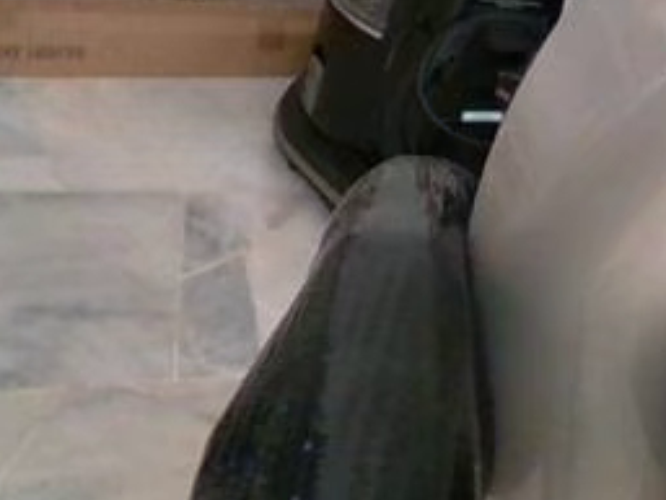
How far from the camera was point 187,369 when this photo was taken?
1.052 m

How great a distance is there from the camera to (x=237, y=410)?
0.245 ft

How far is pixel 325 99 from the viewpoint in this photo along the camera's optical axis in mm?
1267

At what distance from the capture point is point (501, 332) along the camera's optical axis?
0.077 m

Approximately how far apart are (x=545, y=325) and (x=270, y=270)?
1.121 meters

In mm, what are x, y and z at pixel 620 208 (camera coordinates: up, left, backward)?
(3, -19, -66)

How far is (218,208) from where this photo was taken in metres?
1.259

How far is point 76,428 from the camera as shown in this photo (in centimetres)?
97.5

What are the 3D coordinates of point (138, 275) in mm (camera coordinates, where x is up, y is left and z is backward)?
(-26, 204, -1141)

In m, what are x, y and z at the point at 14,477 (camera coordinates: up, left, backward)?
(-0.191, 0.267, -0.926)

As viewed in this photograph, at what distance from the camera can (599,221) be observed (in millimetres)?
67

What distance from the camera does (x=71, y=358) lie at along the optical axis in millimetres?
1035

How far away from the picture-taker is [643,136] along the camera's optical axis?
62 millimetres
